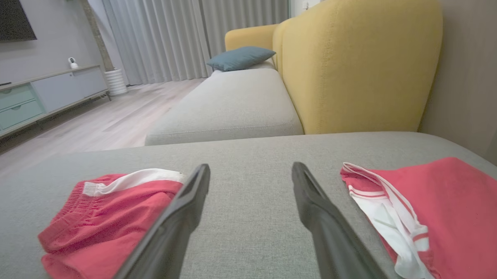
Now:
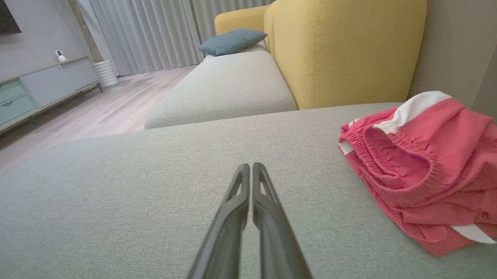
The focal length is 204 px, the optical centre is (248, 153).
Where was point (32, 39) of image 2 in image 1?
[47, 45]
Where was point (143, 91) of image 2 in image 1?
[150, 101]
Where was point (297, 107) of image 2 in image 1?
[303, 130]
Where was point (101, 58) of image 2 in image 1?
[113, 67]
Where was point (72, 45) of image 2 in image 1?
[85, 53]
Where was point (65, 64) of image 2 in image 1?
[76, 71]
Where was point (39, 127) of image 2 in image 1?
[44, 131]
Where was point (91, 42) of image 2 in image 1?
[104, 52]
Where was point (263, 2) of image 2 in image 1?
[273, 21]
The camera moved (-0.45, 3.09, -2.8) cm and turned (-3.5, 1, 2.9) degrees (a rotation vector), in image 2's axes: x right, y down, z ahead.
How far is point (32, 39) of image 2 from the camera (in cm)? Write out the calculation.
Match in image 1: (47, 45)
Lens distortion: too large to triangulate
Estimated depth ≈ 223.4 cm
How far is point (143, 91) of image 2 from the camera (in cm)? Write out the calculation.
Match in image 1: (150, 101)
Lens distortion: small
Without the rotation = (150, 101) rotated by (3.5, -1, -2.9) degrees = (141, 92)
Shift in x = 141 - 143 = -2 px, too small to triangulate
Estimated depth ≈ 253.2 cm
